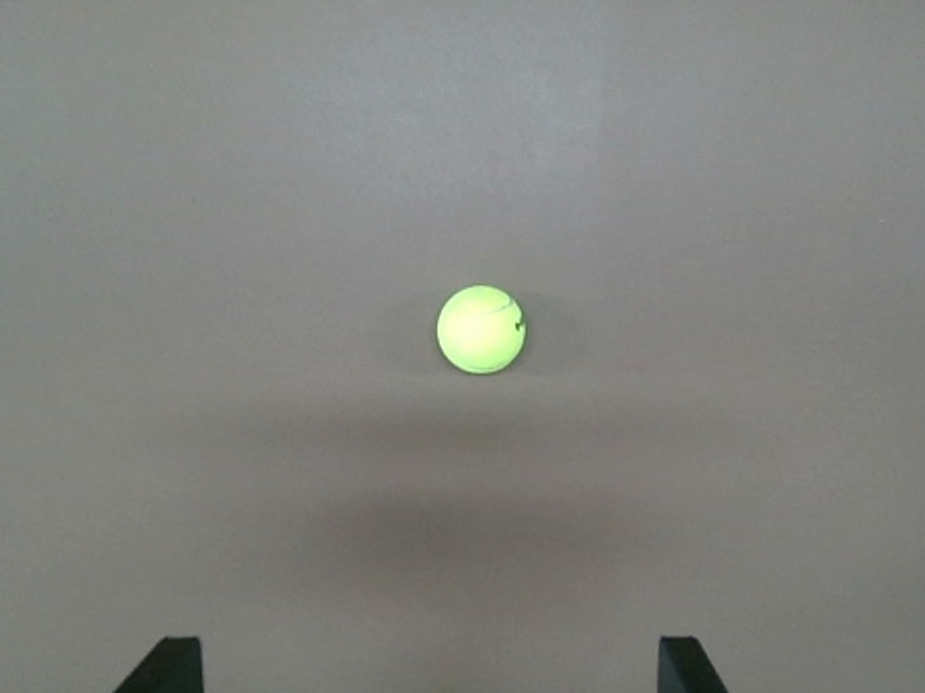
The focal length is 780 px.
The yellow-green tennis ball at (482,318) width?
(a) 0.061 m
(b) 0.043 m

a

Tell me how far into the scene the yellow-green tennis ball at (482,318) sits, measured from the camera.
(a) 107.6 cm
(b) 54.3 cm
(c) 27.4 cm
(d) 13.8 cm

b

